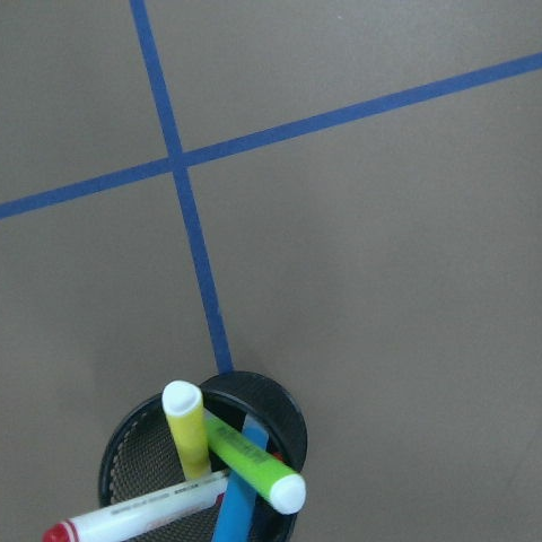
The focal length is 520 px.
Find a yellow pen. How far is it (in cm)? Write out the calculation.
Pixel: (188, 430)
Edge pixels: (170, 432), (205, 426)
Span in the image = √((205 - 170)² + (432 - 426)²) = 36 px
Actual span ≈ 1.5 cm
Depth = focal length × actual span / span in the image = 520 × 1.5 / 36 = 21.7 cm
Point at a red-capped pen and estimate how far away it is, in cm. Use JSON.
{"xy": [139, 515], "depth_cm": 22.2}
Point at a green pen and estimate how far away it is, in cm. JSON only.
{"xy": [251, 459], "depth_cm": 22.1}
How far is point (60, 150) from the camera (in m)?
0.350
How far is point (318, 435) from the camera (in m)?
0.317
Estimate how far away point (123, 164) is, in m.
0.345
